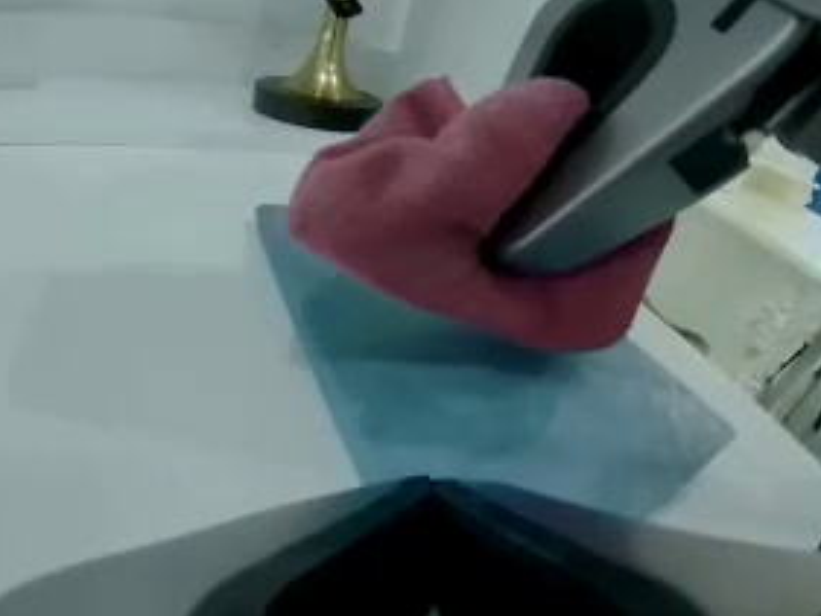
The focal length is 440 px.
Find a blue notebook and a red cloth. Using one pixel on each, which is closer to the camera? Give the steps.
Blue notebook: pixel (425, 395), depth ≈ 15.0 cm
Red cloth: pixel (401, 205), depth ≈ 10.4 cm
Comparison: 10.4 < 15.0
Closer to the camera: red cloth
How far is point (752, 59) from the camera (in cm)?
7.6
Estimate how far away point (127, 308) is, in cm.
15.2
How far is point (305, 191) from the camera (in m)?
0.11
